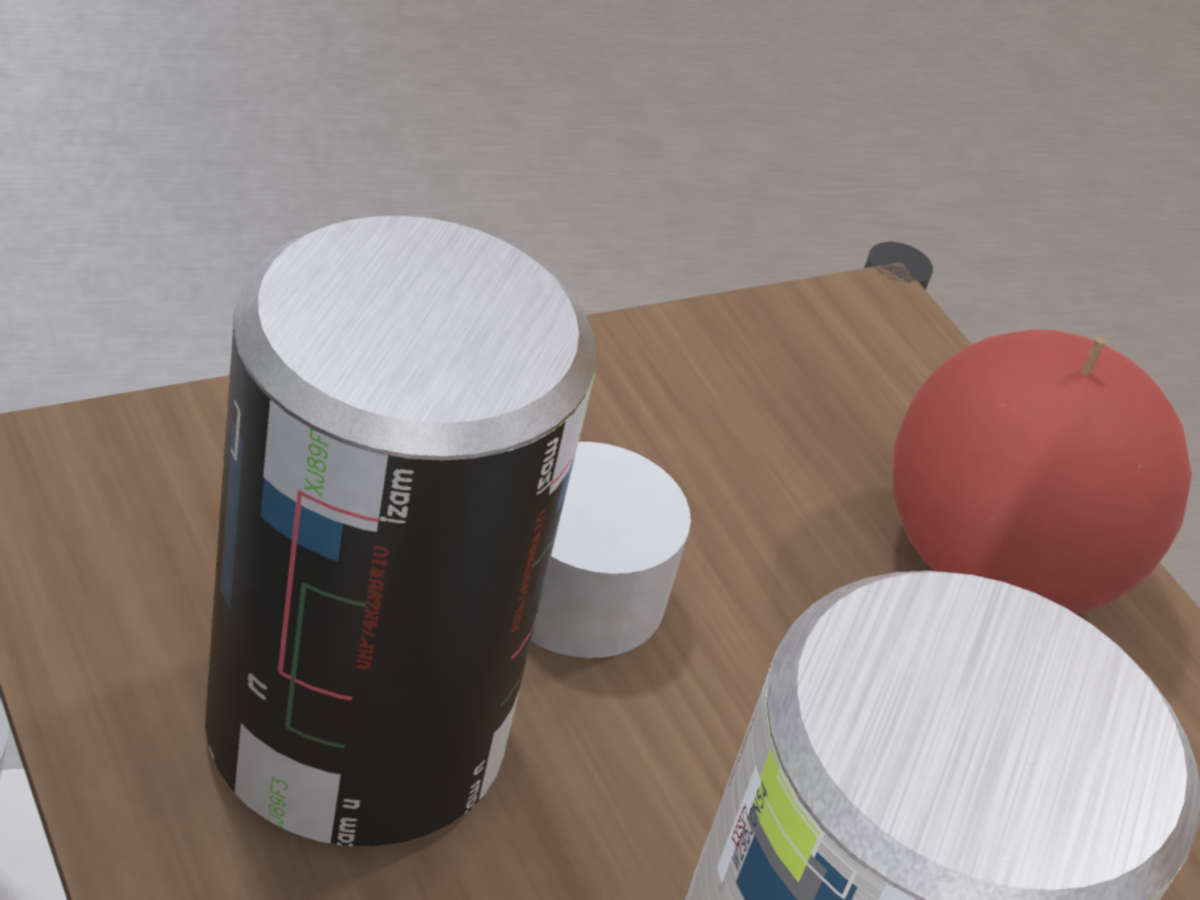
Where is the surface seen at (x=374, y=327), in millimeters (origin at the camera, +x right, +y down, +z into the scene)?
(-40, -22, 346)

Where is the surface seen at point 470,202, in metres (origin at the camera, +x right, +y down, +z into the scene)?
(-0.155, -0.296, 2.324)

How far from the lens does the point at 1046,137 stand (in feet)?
8.784

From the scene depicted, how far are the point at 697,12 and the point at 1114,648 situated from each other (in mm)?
2503

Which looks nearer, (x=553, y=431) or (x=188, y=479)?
(x=553, y=431)

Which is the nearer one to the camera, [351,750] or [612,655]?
[351,750]

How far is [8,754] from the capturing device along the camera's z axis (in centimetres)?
163.5

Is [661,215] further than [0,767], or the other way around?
[661,215]

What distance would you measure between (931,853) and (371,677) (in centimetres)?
11.9

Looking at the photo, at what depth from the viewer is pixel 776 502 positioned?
514 mm

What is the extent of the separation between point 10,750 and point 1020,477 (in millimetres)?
1347

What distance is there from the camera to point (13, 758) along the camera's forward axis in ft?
5.357

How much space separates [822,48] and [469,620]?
8.124 feet

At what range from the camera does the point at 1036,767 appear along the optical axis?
315mm

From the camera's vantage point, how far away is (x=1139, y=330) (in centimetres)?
238.3

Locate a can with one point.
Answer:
(386, 521)

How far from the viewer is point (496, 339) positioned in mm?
350

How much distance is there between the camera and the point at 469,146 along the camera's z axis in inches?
94.85
